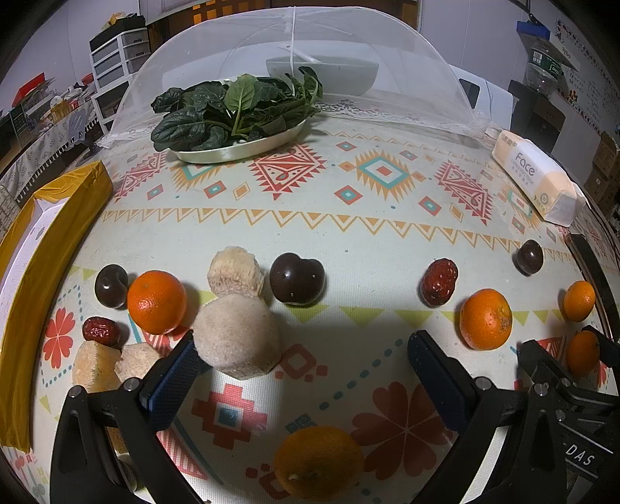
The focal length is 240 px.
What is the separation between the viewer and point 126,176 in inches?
8.78

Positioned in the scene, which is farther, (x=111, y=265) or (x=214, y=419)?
(x=111, y=265)

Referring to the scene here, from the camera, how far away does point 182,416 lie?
89mm

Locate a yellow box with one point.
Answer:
[42,248]

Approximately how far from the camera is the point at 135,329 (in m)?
0.115

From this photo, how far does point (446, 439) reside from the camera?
0.080 meters

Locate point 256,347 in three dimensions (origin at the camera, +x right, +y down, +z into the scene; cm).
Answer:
(-2.0, 3.2, 8.6)

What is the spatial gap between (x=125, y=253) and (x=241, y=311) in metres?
0.135

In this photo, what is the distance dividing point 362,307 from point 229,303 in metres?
0.071

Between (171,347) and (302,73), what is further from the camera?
(302,73)

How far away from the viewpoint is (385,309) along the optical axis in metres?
0.126

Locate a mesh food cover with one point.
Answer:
(294, 58)

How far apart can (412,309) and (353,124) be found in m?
0.263

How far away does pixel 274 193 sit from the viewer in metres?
0.184

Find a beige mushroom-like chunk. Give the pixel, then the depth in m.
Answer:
(237, 336), 0.085 m

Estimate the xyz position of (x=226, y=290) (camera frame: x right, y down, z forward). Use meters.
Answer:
(-0.040, 0.014, 0.112)

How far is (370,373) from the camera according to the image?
10.5 centimetres

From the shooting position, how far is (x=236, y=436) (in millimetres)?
86

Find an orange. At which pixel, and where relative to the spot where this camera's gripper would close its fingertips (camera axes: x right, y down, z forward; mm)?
(318,461), offset (4, 33, -71)

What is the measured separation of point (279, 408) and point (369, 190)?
0.561ft

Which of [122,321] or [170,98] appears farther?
[170,98]
